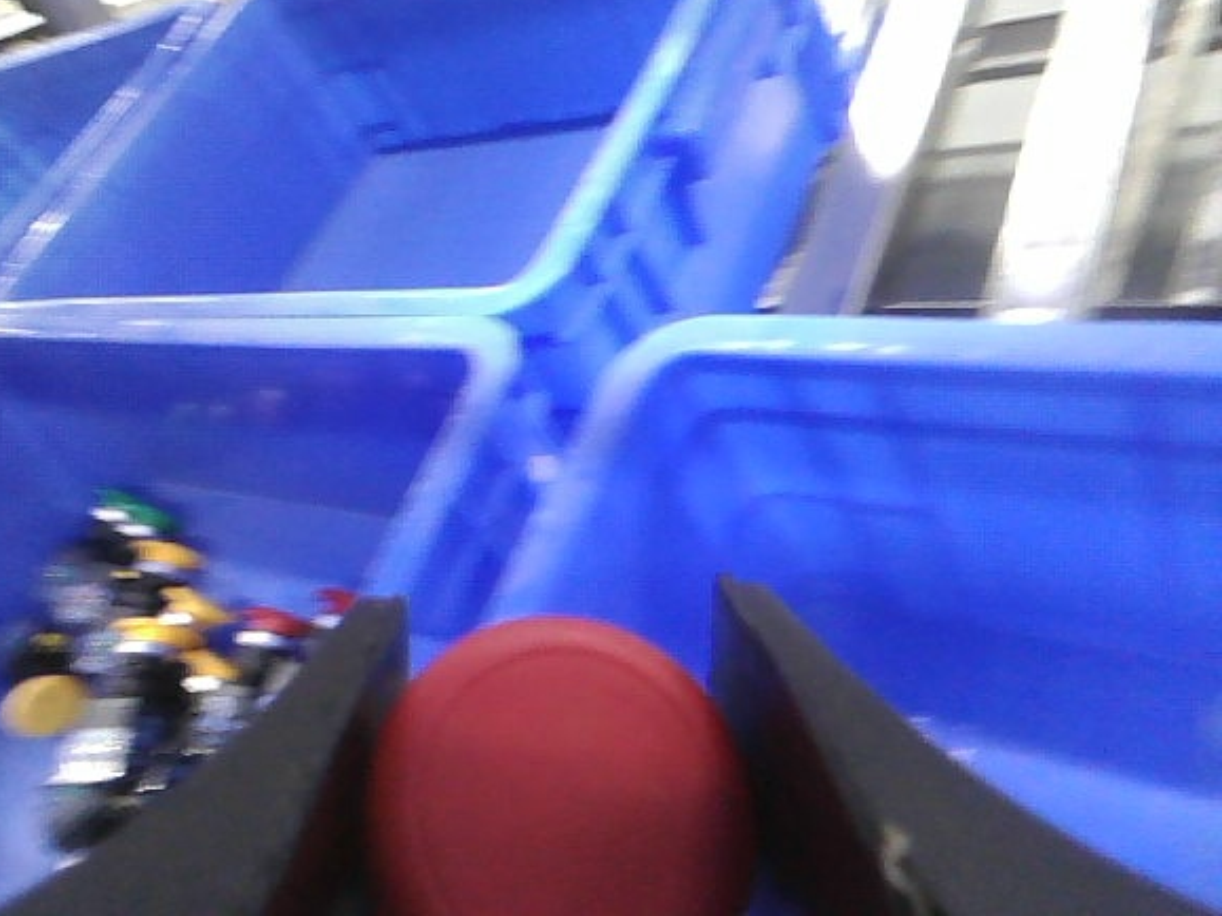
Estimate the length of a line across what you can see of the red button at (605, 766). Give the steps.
Physical span ≈ 3.4 cm
Opposite edges: (374, 766), (739, 766)
Span in pixels = 739 - 374 = 365 px
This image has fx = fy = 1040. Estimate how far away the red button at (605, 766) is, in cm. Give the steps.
Depth = focal length × physical span / span in pixels = 1040 × 3.4 / 365 = 9.7 cm
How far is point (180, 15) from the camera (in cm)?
80.0
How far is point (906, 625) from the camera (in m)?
0.401
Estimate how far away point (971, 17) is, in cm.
62.3
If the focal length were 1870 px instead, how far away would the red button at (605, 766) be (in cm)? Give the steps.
Depth = focal length × physical span / span in pixels = 1870 × 3.4 / 365 = 17.4 cm
